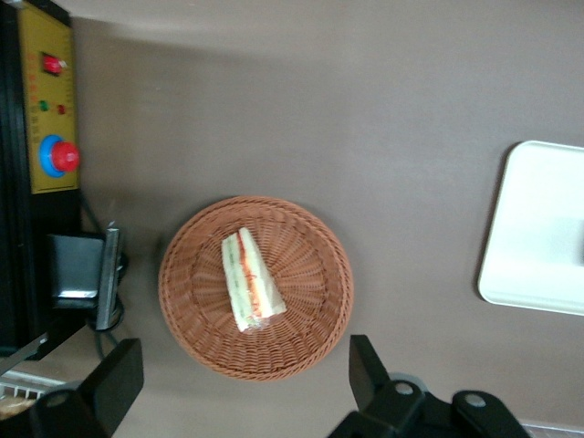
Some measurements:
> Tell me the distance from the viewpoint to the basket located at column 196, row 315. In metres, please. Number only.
0.576
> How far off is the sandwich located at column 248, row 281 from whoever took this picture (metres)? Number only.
0.486
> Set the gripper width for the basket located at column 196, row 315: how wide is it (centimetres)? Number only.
29.0
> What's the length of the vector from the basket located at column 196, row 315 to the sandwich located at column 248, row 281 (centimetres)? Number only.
14.9
